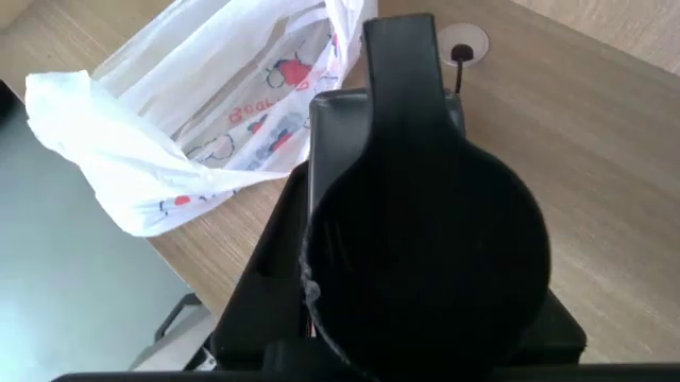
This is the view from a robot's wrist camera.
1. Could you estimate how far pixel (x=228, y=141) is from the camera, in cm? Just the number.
40.5
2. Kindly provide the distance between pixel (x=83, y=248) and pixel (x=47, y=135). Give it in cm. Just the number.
116.3
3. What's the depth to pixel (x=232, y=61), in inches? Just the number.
16.0
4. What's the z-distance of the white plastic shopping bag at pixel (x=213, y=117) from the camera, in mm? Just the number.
415
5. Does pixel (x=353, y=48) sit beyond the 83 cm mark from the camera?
No
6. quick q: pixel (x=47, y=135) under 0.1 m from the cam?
No
